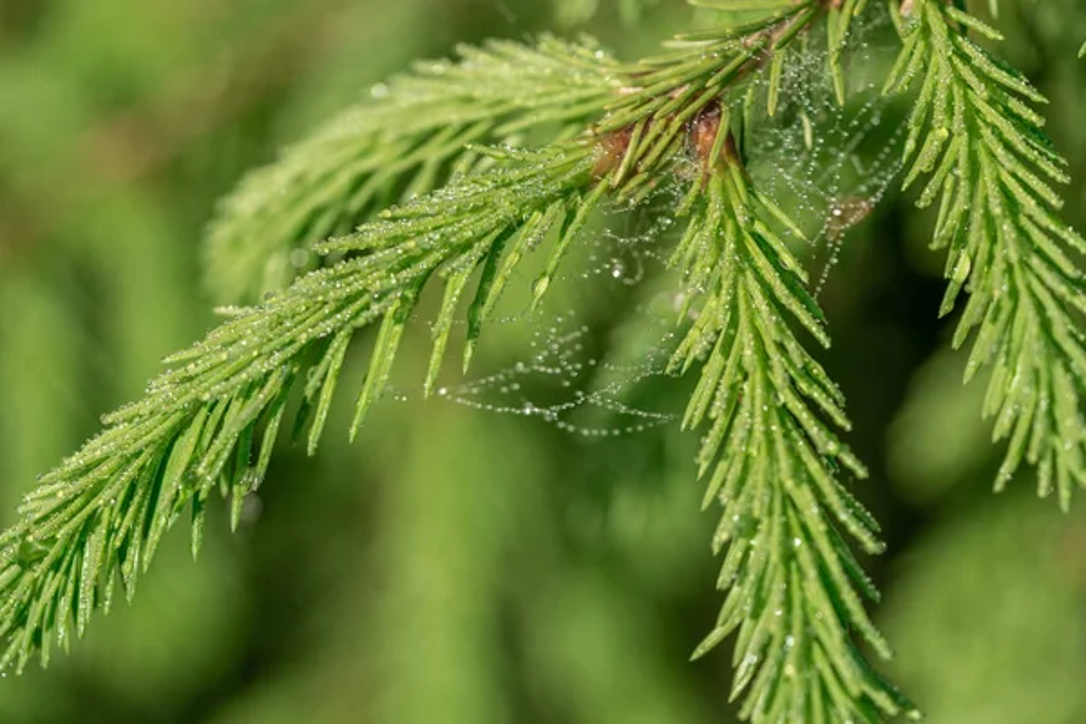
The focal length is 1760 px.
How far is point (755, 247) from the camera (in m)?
0.209
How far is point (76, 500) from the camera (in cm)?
21.1
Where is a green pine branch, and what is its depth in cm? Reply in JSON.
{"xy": [775, 464], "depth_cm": 19.9}
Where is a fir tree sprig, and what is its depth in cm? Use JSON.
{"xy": [397, 152], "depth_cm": 27.1}
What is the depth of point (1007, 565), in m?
0.353
